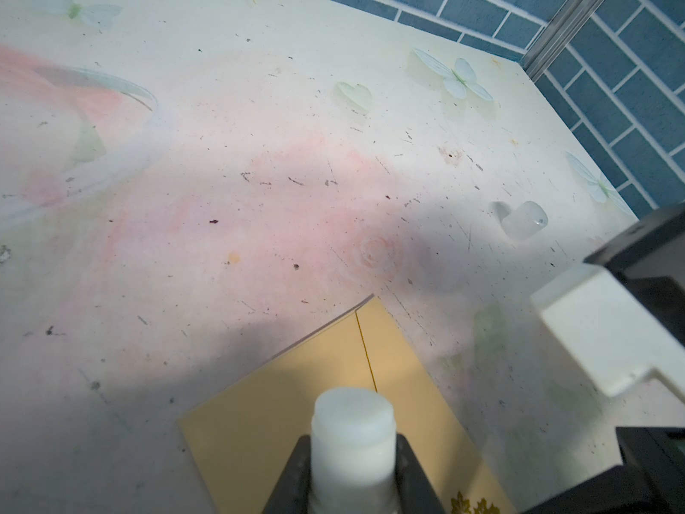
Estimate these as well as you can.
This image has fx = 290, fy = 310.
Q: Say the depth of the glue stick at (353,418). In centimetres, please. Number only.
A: 6.8
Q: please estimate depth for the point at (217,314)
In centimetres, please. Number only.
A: 13.6
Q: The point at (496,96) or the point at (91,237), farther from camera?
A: point at (496,96)
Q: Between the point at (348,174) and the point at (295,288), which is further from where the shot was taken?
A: point at (348,174)
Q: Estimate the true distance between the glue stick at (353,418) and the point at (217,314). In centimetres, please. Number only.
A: 9.2
